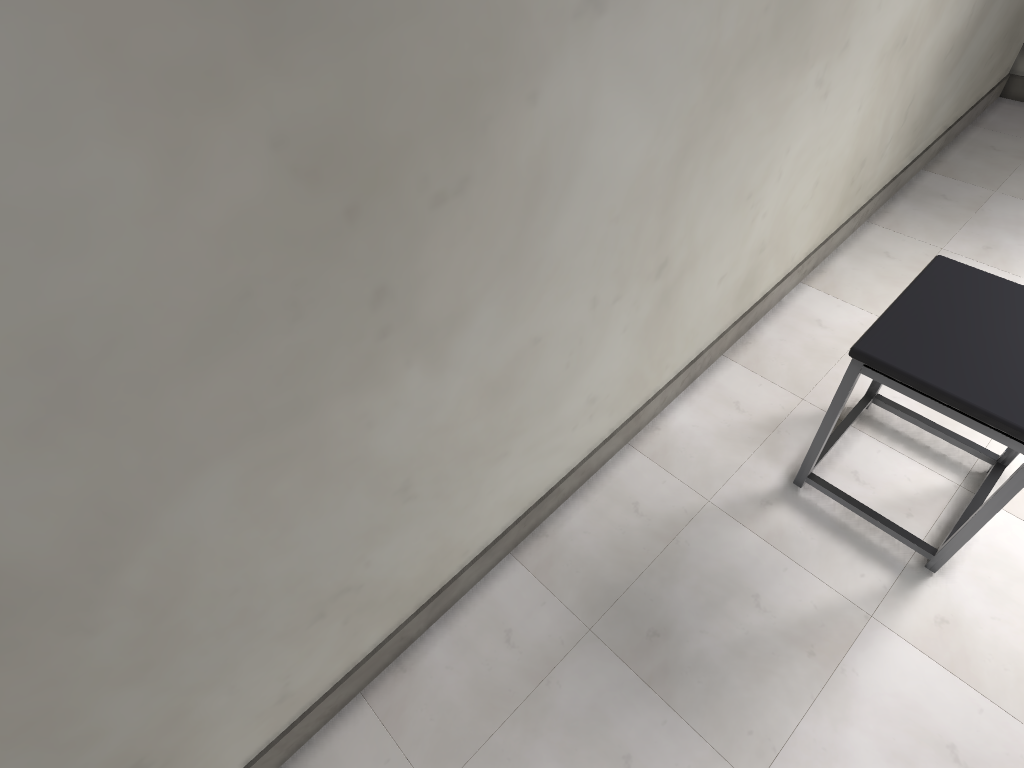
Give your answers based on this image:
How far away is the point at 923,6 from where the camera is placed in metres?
1.453

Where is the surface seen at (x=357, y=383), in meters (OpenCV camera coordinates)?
(-0.201, -0.001, 0.779)

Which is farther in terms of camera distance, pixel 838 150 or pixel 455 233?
pixel 838 150

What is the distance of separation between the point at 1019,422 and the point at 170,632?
1.282 meters

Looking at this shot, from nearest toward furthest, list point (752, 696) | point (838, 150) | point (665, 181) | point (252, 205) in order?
1. point (252, 205)
2. point (665, 181)
3. point (752, 696)
4. point (838, 150)

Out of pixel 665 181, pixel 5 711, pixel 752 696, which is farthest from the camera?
pixel 752 696

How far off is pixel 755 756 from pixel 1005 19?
2433mm

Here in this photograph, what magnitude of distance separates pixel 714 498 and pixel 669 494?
0.341ft

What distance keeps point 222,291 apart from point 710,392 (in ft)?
4.386

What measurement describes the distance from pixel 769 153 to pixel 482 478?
3.003ft

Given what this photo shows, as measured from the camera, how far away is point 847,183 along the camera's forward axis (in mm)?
1740

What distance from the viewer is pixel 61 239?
0.472m

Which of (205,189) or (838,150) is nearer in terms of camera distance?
(205,189)

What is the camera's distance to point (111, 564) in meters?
0.659

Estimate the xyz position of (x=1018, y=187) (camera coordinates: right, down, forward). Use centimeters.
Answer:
(176.6, -68.5, 208.7)

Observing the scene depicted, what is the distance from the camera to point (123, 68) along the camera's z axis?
0.444 meters

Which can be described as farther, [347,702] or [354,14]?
[347,702]

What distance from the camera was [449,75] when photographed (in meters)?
0.639

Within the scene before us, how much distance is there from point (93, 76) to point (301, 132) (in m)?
0.165

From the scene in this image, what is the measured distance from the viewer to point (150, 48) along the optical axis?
449 millimetres

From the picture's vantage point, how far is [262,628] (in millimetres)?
904

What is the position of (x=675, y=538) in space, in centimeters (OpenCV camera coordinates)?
(37.3, 35.3, 136.8)

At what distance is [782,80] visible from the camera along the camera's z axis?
115.3cm
